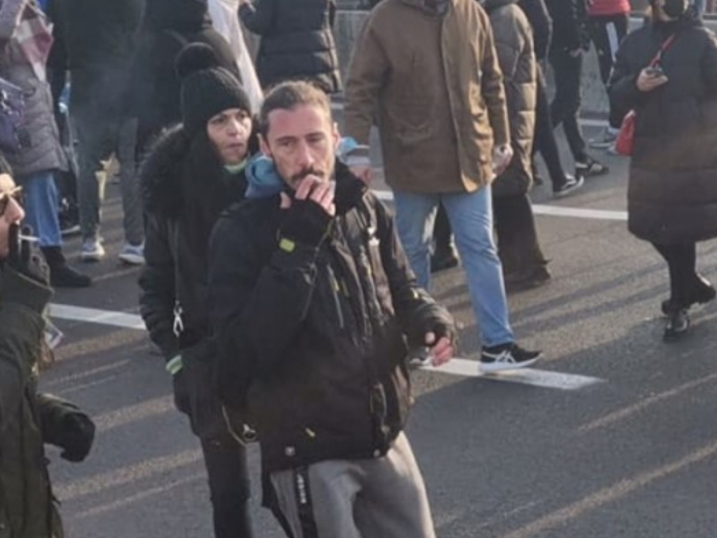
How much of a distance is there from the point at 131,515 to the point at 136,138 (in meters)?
3.87

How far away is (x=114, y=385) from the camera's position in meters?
8.89

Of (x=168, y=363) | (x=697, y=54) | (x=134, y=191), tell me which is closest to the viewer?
(x=168, y=363)

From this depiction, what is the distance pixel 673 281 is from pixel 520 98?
1.51 meters

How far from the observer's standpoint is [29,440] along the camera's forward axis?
171 inches

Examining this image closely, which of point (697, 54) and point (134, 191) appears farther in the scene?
point (134, 191)

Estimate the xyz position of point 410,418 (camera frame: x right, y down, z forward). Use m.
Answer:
(0.21, 0.62, 8.13)

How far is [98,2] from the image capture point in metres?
11.0

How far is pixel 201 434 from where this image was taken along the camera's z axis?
522 cm

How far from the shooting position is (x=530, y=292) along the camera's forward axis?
397 inches

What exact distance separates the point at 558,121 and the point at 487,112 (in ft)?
14.4

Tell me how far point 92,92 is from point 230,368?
20.4ft

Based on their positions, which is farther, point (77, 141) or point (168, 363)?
point (77, 141)

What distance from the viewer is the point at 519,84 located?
10107 millimetres

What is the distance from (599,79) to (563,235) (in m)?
4.60

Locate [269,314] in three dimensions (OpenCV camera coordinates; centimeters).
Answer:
(-22, 11, 477)

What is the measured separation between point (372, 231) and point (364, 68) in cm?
345

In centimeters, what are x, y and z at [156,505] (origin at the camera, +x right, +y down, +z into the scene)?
(-74, 87, 722)

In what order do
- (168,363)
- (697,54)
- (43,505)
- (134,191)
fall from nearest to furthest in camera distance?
1. (43,505)
2. (168,363)
3. (697,54)
4. (134,191)

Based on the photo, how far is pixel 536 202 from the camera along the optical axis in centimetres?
1226

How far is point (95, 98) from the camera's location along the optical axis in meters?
10.9

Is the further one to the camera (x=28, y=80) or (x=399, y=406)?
(x=28, y=80)

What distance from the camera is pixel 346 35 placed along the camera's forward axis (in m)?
18.1
